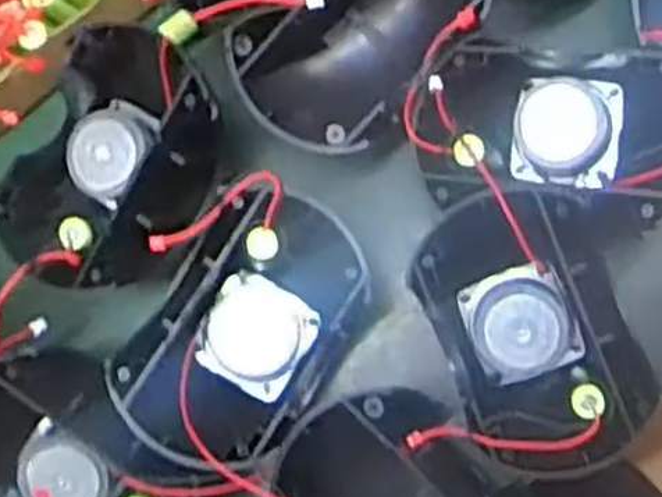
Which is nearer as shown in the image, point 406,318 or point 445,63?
point 445,63

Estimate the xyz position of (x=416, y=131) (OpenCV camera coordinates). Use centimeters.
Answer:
(4.2, -5.7, 47.2)

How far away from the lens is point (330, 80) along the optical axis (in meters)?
0.505

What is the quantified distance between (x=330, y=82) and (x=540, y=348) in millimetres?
175

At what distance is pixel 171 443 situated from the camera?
45.5cm

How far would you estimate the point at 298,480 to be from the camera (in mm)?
497

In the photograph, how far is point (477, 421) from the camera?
1.474 feet

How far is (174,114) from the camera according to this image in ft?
1.563

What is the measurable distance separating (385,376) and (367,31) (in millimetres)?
188

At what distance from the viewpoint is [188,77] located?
0.467 m

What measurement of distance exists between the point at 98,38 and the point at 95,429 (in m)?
0.192

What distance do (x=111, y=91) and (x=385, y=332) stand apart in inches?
7.64

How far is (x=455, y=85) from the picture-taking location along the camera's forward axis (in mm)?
467

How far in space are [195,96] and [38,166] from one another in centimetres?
10.1

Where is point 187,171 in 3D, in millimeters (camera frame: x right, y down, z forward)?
(-73, -39, 500)

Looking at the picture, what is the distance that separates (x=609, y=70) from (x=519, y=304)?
0.128 meters

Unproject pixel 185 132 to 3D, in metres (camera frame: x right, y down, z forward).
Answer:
(-0.073, -0.058, 0.489)

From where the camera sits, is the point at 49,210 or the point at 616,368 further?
the point at 49,210

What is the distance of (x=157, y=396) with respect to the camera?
458 millimetres

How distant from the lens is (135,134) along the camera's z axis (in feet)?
1.629
